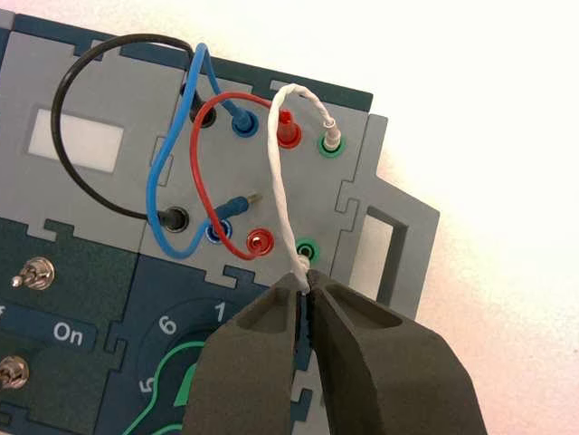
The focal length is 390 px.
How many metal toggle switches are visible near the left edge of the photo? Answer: Two metal toggle switches are visible near the left edge.
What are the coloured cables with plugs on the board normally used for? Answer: They are normally used to make electrical connections between sockets.
Which is closer to where the photo was taken from, point (513, 355) or the grey panel at (117, 104)? Answer: The grey panel at (117, 104)
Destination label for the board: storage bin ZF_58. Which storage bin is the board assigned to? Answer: Storage bin ZF_58.
I want to know how far point (571, 110) is from the camera. Roughly is fine. Answer: About 11 inches
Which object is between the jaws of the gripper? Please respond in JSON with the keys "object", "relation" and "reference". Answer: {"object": "white cable", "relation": "between", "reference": "gripper jaws"}
